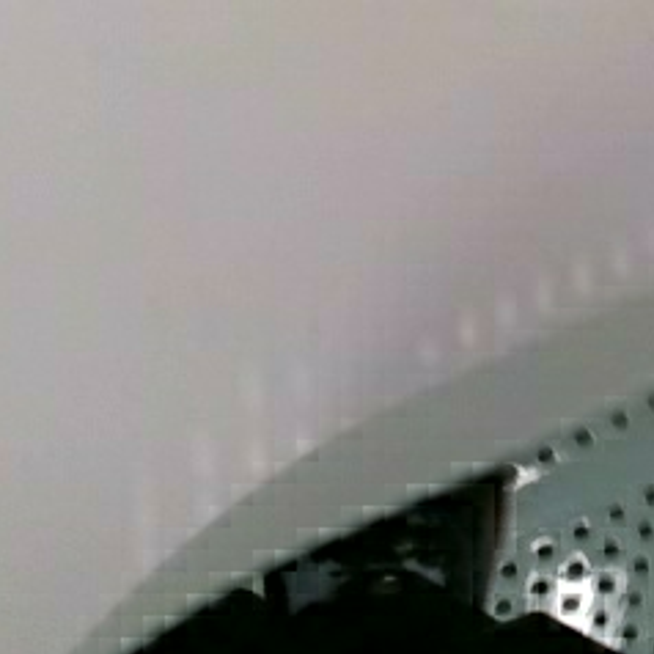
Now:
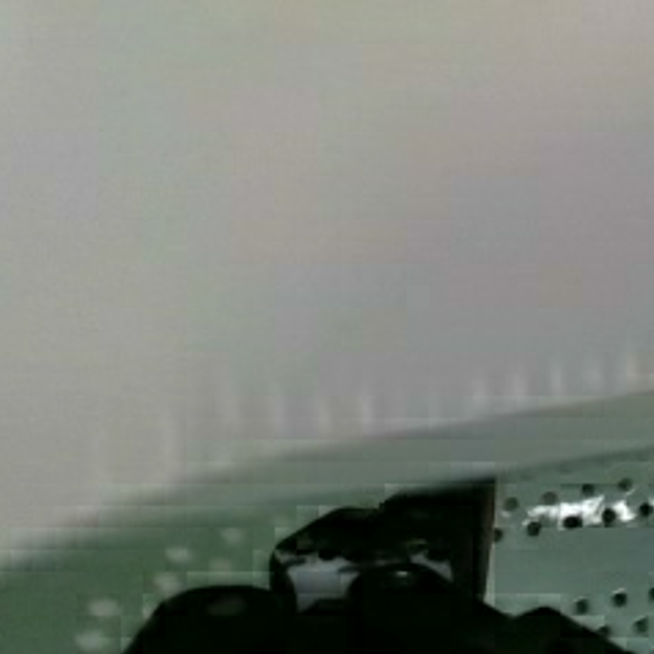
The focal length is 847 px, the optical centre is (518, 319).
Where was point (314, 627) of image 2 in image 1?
on the gripper
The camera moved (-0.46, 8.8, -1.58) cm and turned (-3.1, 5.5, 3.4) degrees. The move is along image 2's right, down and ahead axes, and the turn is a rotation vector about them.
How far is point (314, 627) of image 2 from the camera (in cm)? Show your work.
Same point in image 1: it moves with the camera, so can't triangulate
Estimated depth ≈ 10.2 cm
